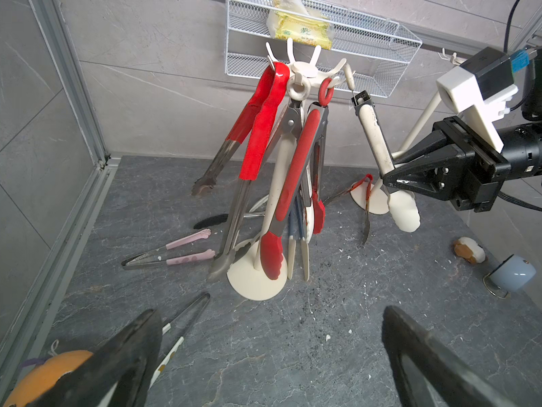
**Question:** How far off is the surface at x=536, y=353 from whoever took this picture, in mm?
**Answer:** about 518 millimetres

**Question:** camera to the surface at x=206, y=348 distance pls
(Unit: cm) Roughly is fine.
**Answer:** about 41 centimetres

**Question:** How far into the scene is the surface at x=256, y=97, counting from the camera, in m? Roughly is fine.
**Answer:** about 0.25 metres

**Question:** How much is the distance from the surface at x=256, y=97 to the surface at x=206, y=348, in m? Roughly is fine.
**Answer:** about 0.39 metres

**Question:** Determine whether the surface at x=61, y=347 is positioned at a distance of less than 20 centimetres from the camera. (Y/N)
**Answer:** N

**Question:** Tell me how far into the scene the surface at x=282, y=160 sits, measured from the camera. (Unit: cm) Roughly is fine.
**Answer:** about 28 centimetres

